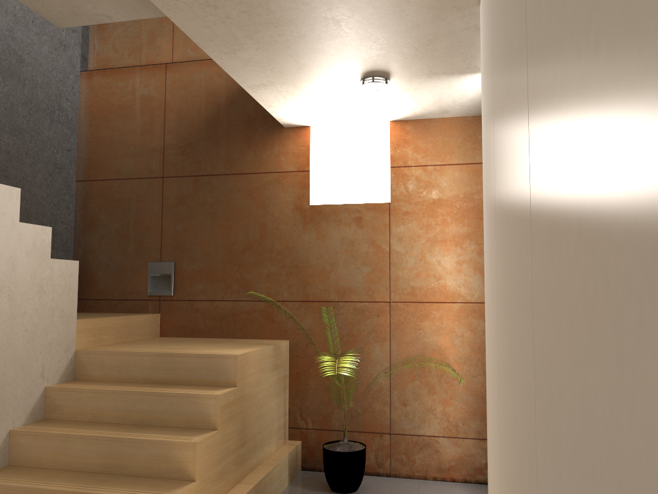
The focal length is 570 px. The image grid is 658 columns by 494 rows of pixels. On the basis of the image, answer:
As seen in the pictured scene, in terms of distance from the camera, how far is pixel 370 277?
13.5 feet

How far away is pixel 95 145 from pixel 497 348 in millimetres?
4052

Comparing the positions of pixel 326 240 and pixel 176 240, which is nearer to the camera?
pixel 326 240

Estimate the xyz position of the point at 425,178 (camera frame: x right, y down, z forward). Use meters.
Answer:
(0.69, -0.49, 4.07)

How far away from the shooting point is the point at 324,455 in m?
3.69

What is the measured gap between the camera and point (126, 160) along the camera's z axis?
4.62 metres

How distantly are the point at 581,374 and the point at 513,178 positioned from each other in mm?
652

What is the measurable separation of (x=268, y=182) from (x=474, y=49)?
1.93m

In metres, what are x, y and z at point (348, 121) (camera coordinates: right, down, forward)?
(0.14, -0.92, 4.17)

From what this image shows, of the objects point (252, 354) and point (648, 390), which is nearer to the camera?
point (648, 390)

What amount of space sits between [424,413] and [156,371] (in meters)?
1.83

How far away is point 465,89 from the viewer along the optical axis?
3.50 metres

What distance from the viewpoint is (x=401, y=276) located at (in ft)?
13.3

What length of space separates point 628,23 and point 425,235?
3722 millimetres

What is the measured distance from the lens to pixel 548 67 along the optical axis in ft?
2.14

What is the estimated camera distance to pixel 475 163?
400 centimetres

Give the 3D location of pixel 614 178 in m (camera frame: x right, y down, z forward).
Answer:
(0.19, -0.05, 0.38)

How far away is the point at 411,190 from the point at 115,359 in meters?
2.26

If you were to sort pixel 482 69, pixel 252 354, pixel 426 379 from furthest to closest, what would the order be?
pixel 426 379 → pixel 252 354 → pixel 482 69

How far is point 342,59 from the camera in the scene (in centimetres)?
306

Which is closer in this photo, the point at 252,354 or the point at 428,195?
the point at 252,354

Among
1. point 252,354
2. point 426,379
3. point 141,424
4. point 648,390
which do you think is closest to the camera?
point 648,390

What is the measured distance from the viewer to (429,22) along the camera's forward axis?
8.64ft
